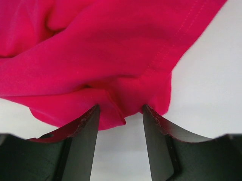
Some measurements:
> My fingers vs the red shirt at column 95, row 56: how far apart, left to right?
left: 19 mm
